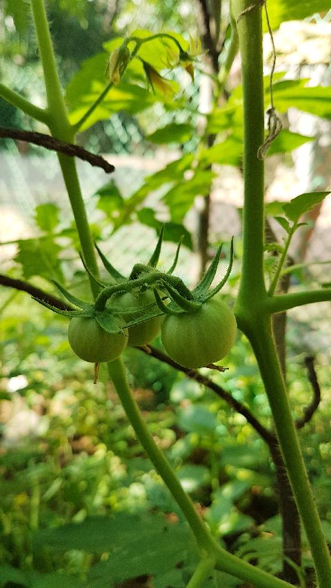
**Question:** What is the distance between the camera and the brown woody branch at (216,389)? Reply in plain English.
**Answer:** Measured from the camera, the brown woody branch at (216,389) is 35.8 cm away.

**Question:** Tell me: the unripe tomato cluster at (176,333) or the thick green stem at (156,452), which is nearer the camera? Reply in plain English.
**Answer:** Between the unripe tomato cluster at (176,333) and the thick green stem at (156,452), the lens is nearest to the unripe tomato cluster.

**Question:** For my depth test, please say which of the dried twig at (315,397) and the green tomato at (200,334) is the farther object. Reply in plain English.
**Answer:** Comparing the dried twig at (315,397) with the green tomato at (200,334), the object at greater depth is the dried twig.

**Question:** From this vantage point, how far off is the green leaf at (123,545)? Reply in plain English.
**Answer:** The distance between the lens and the green leaf at (123,545) is 33.7 cm.

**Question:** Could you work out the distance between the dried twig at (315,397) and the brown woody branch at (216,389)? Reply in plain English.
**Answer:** The distance from the dried twig at (315,397) to the brown woody branch at (216,389) is 5.5 cm.

